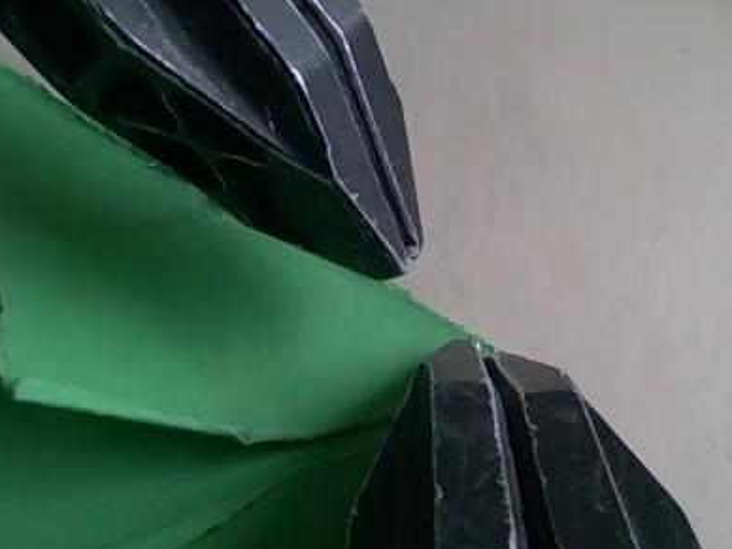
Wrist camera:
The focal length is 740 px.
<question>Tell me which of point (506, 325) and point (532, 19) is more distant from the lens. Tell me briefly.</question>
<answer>Point (532, 19).</answer>
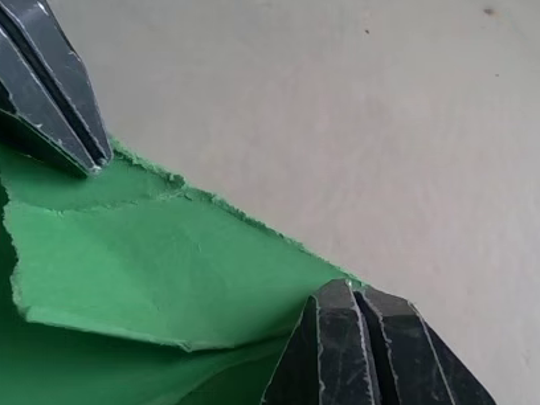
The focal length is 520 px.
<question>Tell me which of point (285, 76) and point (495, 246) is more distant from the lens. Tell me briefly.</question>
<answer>Point (285, 76).</answer>
